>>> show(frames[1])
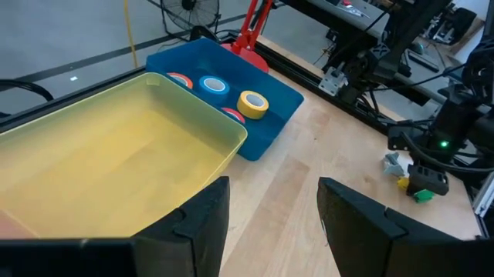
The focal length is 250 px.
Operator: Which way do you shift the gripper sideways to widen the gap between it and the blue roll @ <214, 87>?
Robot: Right
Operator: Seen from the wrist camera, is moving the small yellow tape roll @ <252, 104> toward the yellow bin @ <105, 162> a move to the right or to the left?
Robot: Left
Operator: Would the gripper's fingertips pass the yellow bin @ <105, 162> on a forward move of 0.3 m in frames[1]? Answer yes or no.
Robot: Yes
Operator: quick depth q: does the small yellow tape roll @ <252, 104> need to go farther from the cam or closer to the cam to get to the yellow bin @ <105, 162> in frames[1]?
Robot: Closer
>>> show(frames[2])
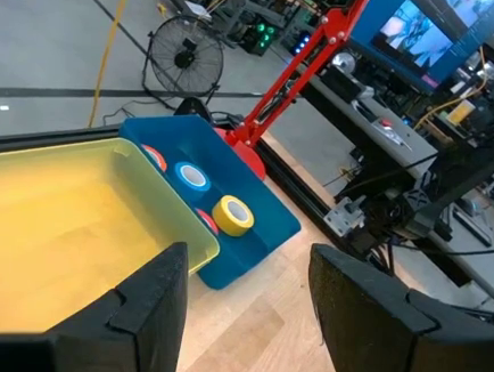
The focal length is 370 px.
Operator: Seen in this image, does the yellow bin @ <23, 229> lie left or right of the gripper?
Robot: Left
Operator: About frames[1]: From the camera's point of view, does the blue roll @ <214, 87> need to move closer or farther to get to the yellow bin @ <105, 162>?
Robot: Closer
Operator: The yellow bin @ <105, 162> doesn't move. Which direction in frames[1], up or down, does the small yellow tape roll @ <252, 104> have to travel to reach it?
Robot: Down
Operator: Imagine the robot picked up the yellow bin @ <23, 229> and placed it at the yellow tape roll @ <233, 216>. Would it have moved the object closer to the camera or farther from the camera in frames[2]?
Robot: Farther
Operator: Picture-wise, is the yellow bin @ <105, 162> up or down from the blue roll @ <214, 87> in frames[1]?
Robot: Down
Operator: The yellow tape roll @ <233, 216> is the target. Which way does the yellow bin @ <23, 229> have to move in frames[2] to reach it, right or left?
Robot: Right
